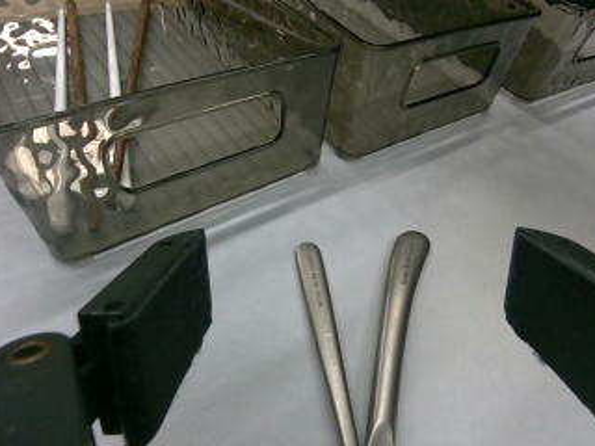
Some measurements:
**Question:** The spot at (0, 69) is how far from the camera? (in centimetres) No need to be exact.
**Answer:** 28 centimetres

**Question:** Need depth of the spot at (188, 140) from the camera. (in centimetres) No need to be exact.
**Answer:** 25 centimetres

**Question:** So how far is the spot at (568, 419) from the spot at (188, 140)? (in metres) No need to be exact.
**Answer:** 0.24 metres

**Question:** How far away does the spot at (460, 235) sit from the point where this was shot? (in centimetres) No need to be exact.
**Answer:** 22 centimetres

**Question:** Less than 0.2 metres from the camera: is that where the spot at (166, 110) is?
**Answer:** yes

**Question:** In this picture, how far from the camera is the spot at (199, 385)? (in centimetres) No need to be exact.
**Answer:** 16 centimetres

